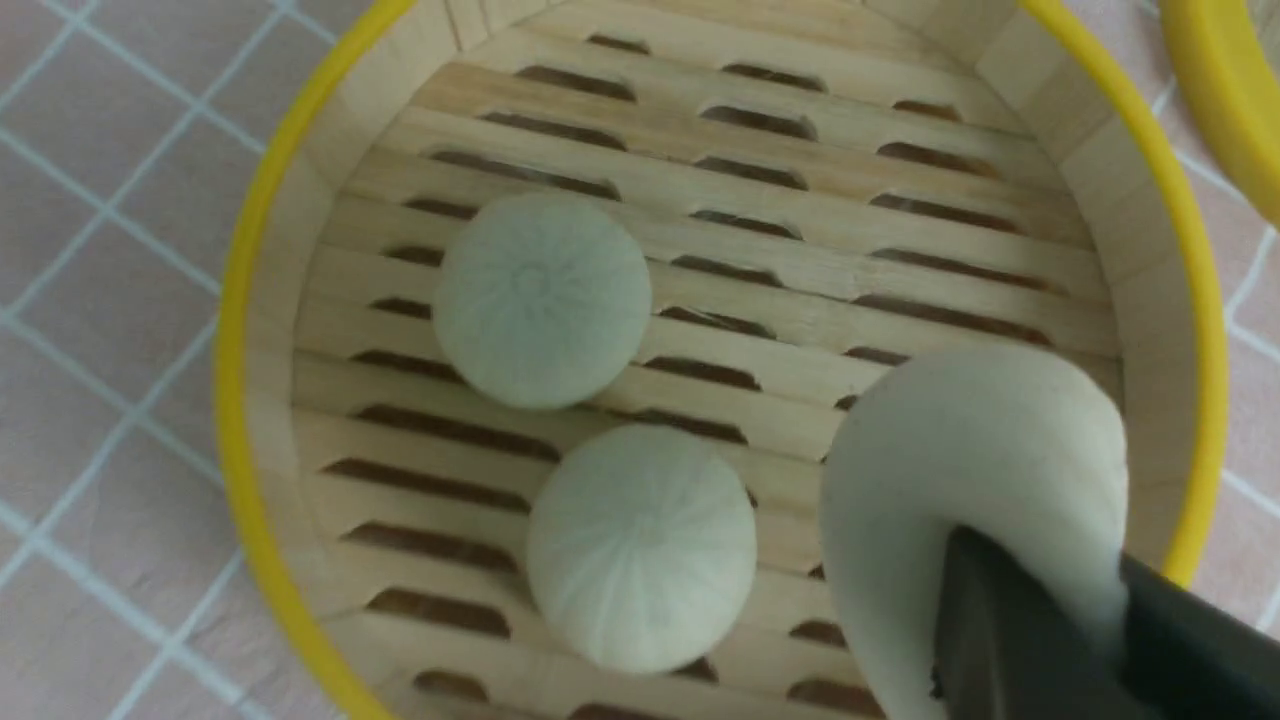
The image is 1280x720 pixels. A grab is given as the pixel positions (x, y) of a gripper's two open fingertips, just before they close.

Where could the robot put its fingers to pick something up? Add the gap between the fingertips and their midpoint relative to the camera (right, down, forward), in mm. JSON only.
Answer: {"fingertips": [[488, 516], [797, 580]], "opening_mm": 74, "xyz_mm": [-4, 41, 214]}

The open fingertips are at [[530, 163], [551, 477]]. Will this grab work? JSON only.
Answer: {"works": false, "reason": "blocked"}

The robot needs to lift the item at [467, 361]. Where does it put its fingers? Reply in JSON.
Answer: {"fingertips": [[400, 354], [689, 274]]}

